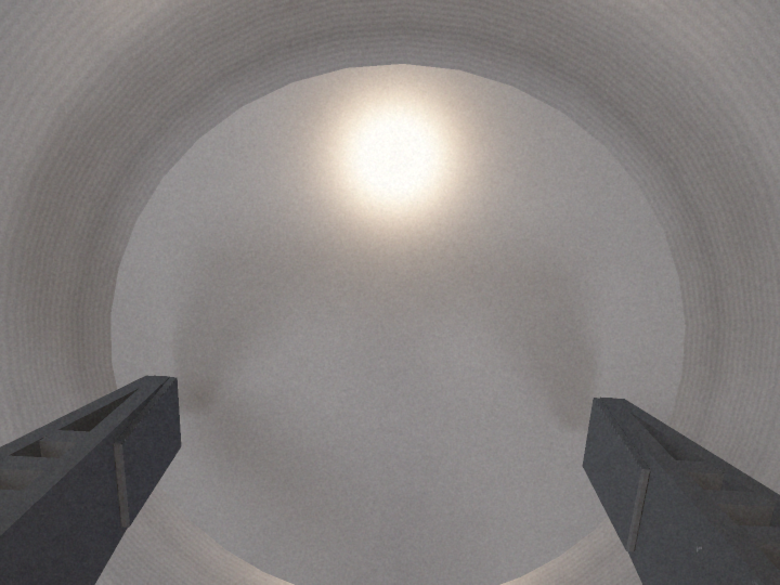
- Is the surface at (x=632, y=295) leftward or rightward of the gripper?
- The answer is right.
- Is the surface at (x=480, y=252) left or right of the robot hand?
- Right, as far as I can tell.
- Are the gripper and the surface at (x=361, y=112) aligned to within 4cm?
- no
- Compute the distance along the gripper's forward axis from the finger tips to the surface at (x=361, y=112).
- 0.9cm.
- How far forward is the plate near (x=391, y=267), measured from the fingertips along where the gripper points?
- Close to 0.8cm.
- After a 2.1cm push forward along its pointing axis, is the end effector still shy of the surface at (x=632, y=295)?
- no
